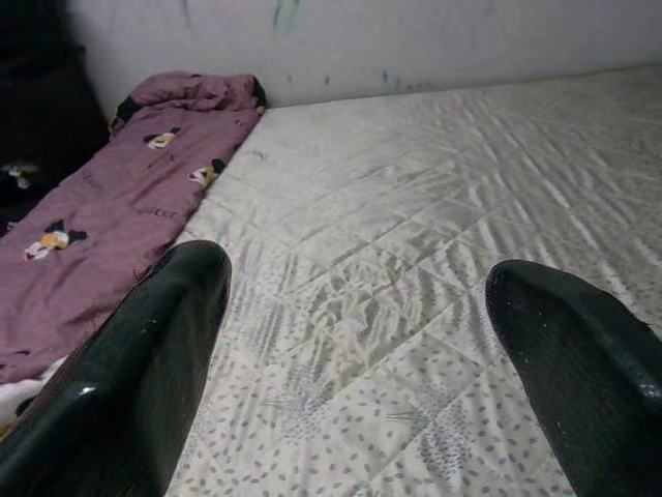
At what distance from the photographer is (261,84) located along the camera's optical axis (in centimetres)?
132.2

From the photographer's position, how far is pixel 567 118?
3.298 ft

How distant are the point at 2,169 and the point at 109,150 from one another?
317mm

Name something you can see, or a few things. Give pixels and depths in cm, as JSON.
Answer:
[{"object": "mattress", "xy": [414, 258], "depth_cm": 66.3}]

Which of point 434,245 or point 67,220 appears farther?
point 67,220

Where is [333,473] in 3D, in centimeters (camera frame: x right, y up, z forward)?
(-0.1, -22.2, 41.6)

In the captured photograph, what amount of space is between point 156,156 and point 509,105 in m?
0.93

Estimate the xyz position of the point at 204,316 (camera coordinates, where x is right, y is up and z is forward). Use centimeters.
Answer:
(-2.7, -1.4, 8.8)

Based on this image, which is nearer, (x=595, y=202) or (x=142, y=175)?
(x=595, y=202)

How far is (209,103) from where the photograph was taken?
1.26 m

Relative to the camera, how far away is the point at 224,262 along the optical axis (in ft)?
0.33

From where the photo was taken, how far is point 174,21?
123.3 cm

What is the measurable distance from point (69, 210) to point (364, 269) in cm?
68.3

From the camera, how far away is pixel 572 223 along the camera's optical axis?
68.6cm

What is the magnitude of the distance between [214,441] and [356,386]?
0.552 feet

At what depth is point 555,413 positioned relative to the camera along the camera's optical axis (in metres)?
0.08

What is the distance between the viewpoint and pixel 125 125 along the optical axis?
1273 millimetres
